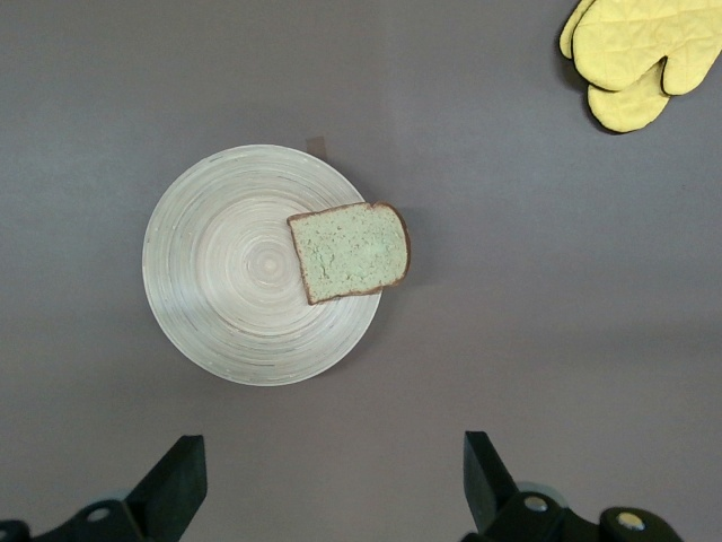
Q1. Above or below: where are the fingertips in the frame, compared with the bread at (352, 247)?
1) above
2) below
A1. 2)

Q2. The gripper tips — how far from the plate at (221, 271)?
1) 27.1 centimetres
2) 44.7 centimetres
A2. 2)

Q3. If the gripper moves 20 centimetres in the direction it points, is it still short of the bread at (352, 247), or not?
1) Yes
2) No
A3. 1)

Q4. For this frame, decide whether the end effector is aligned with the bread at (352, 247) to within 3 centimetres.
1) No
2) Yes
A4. 1)

